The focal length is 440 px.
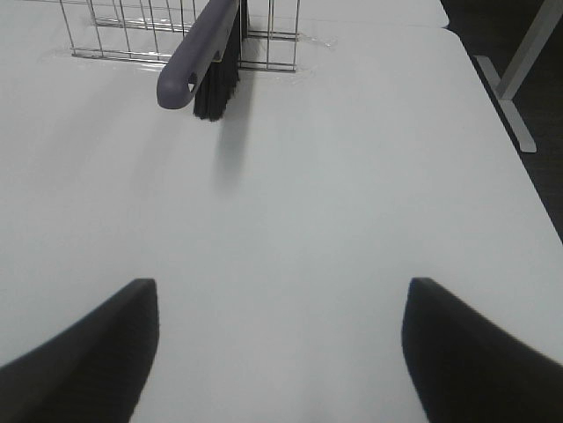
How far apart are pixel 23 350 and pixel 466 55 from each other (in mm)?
660

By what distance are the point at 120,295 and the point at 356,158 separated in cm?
42.4

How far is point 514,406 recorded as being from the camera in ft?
0.233

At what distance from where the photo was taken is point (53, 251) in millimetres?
394

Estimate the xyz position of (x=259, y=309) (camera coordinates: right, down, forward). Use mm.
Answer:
(-18, 96, 373)

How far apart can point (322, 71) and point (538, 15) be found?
4.363 feet

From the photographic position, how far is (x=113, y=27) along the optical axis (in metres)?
0.638

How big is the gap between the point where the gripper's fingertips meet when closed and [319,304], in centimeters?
26.9

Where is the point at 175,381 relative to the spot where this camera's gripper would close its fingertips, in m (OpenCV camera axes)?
(-0.079, 0.106, 0.210)

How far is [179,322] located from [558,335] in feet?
1.052

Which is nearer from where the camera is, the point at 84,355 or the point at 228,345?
the point at 84,355

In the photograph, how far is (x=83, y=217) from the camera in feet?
1.383

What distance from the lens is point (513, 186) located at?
1.615 ft

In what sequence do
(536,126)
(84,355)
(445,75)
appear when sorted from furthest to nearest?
1. (536,126)
2. (445,75)
3. (84,355)

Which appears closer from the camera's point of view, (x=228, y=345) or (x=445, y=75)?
(x=228, y=345)

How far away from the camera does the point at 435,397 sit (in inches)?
4.03

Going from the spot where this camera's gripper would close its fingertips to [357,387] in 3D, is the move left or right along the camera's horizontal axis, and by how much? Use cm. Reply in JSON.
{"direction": "right", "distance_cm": 5.8}

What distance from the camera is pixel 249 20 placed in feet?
2.179

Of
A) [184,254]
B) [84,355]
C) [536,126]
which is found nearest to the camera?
[84,355]

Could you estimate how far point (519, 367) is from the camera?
0.252 ft

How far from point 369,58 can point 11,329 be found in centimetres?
53.9

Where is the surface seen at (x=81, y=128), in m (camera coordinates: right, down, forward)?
(-0.226, -0.077, 0.500)

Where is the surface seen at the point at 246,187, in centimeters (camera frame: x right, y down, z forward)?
(-3.7, -1.0, 46.2)

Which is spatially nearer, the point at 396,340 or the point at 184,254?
the point at 396,340

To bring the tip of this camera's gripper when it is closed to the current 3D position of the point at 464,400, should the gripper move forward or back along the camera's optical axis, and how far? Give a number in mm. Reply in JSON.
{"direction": "back", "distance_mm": 32}

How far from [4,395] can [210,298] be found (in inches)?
12.45

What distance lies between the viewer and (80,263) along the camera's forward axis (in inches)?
15.32
